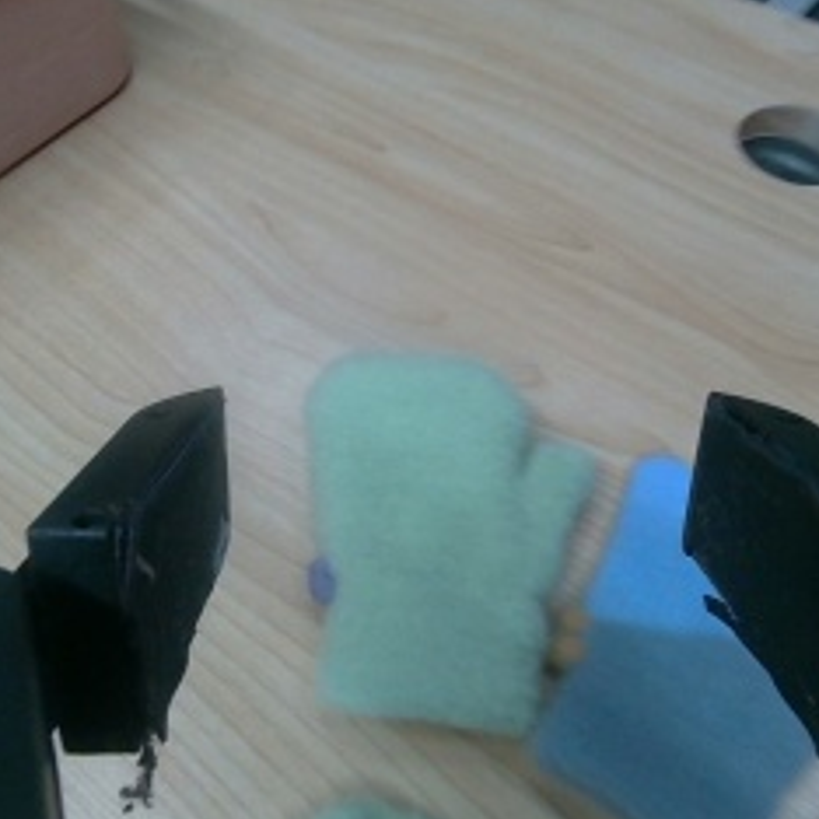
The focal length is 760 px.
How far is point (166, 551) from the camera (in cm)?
7.8
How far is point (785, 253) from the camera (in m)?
0.290
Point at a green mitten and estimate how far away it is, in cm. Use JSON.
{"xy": [449, 498], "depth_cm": 22.1}
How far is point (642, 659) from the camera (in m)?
0.205
